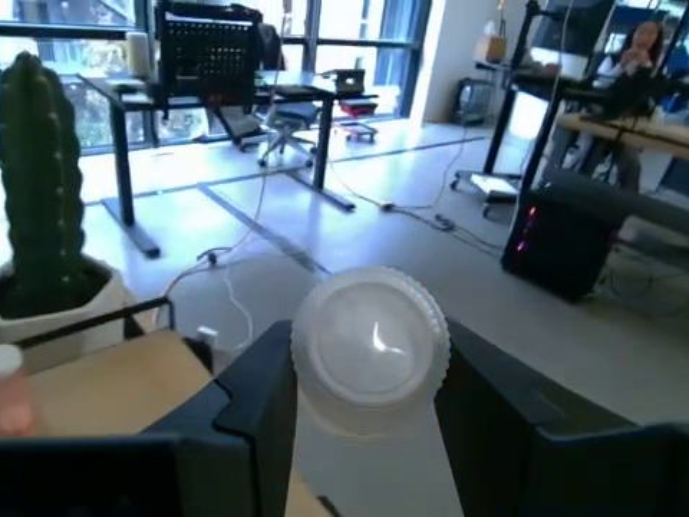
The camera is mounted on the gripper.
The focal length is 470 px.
From the viewpoint, the point at (142, 368) is farther than the point at (382, 385) by approximately 0.28 m.
The distance of the point at (382, 385) from the point at (681, 389) is about 2.53 m.
A straight line from the white bottle at (371, 345) to the point at (142, 368) would be 0.33 m long.
